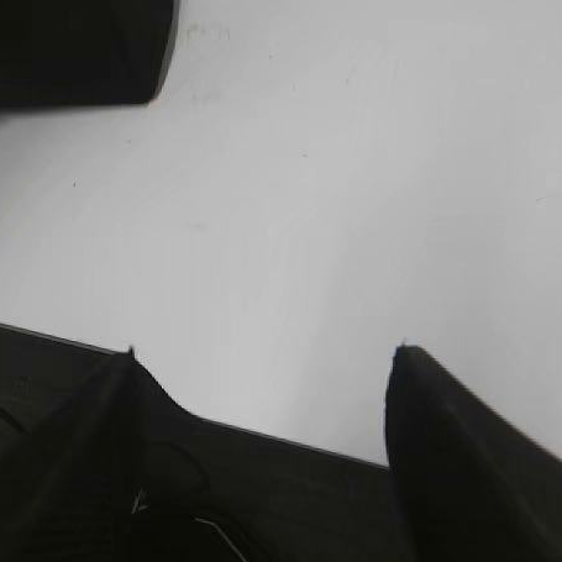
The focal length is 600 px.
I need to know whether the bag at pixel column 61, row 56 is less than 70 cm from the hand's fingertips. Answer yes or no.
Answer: Yes
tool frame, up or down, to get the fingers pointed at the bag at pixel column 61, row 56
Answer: Up
